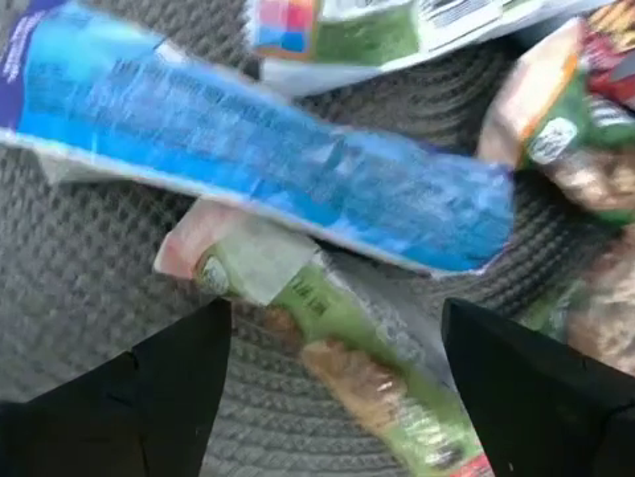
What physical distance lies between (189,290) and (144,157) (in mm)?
43

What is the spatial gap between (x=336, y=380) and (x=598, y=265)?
0.289 feet

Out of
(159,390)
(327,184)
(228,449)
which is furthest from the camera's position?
(228,449)

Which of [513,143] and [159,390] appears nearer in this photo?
[159,390]

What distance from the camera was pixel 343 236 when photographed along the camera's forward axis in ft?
0.283

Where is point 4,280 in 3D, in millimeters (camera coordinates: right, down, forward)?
(-71, 9, 91)

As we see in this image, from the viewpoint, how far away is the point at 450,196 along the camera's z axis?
9.9 centimetres

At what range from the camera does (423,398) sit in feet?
0.318

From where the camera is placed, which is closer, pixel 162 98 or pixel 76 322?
pixel 162 98

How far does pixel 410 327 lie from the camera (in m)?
0.098

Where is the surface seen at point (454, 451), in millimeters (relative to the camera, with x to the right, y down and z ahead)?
(31, 49, 100)

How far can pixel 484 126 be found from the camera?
124 mm

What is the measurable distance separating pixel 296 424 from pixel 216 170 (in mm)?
78

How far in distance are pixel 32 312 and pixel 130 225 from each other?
1.17 inches

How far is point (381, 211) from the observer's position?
90 mm

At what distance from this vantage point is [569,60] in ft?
0.376

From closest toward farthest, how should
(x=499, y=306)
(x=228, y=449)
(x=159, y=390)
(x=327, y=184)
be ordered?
(x=159, y=390) → (x=327, y=184) → (x=228, y=449) → (x=499, y=306)

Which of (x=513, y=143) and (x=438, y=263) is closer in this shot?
(x=438, y=263)

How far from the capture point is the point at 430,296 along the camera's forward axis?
0.130 meters

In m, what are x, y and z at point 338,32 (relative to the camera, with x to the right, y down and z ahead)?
(0.004, -0.042, 0.088)

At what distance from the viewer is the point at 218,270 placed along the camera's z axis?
0.293 ft

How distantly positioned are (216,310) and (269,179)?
34mm
